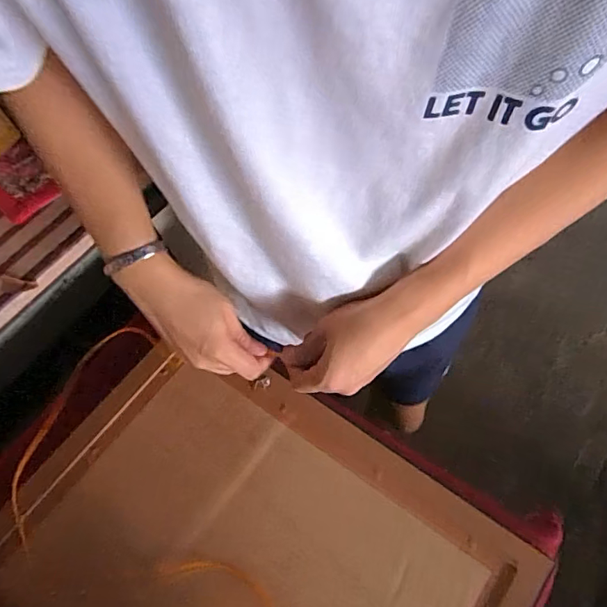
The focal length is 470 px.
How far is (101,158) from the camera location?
0.39m

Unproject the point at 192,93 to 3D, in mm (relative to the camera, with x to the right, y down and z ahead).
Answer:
(-58, -107, 258)

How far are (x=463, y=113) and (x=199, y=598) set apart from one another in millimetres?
488

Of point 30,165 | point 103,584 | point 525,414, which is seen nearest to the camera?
point 103,584

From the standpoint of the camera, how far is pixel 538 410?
4.308 feet

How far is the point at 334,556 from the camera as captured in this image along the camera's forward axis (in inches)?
18.83

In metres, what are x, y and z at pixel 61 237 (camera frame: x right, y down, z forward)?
(-0.344, -0.090, 0.685)

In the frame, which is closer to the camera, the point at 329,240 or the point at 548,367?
the point at 329,240

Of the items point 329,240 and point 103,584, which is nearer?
point 329,240

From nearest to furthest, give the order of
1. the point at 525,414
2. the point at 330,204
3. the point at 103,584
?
the point at 330,204
the point at 103,584
the point at 525,414

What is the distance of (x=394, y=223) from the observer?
33.8cm

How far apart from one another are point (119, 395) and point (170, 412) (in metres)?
0.07

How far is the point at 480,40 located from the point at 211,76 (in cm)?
12.6

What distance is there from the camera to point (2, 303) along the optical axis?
64.1cm

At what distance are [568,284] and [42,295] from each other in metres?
1.47

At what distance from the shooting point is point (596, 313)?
1449 millimetres

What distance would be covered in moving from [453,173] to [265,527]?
0.41m

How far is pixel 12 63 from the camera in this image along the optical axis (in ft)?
1.00

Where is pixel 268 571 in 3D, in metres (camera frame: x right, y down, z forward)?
(-0.038, 0.291, 0.473)

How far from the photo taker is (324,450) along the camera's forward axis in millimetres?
528

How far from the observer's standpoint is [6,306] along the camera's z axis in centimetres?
64.3

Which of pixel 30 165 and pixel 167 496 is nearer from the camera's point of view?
pixel 167 496

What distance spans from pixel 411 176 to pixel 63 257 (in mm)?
559
